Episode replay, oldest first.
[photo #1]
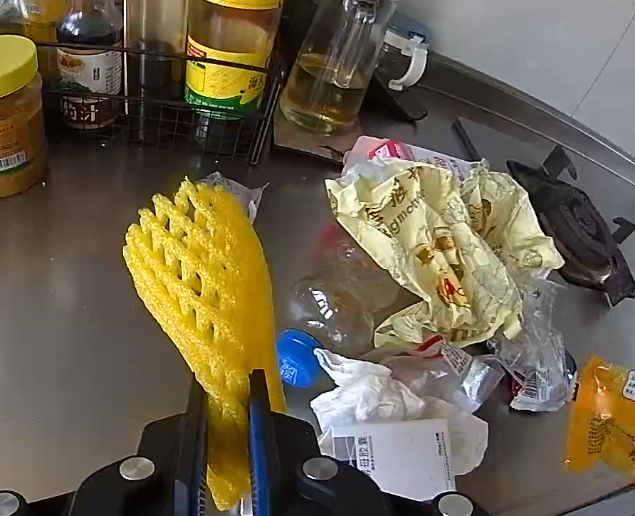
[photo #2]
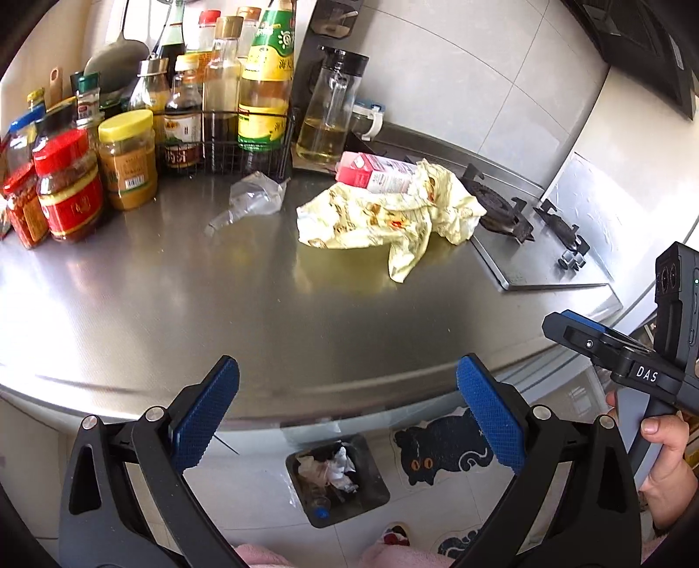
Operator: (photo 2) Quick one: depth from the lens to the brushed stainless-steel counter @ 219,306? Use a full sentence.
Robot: From the lens, the brushed stainless-steel counter @ 219,306 is about 7.9 inches away.
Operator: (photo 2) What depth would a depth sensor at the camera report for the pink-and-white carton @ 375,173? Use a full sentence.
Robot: Seen from the camera, the pink-and-white carton @ 375,173 lies at a depth of 12.7 inches.
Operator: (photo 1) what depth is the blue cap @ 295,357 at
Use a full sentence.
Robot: The blue cap @ 295,357 lies at roughly 9.0 inches from the camera.
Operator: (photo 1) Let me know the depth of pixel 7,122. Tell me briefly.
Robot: The depth at pixel 7,122 is 8.8 inches.
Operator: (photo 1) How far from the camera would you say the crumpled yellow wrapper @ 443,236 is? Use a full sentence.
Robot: The crumpled yellow wrapper @ 443,236 appears at a camera distance of 10.7 inches.
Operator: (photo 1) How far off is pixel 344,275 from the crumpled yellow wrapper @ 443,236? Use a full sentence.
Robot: The distance separating the crumpled yellow wrapper @ 443,236 and pixel 344,275 is roughly 2.8 inches.
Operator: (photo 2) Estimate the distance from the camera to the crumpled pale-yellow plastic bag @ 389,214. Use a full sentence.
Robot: Along the camera's viewing axis, the crumpled pale-yellow plastic bag @ 389,214 is 10.7 inches out.
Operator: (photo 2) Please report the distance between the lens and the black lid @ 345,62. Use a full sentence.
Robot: Seen from the camera, the black lid @ 345,62 lies at a depth of 11.3 inches.
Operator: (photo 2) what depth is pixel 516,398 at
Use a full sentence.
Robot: The estimated depth of pixel 516,398 from the camera is 2.8 inches.
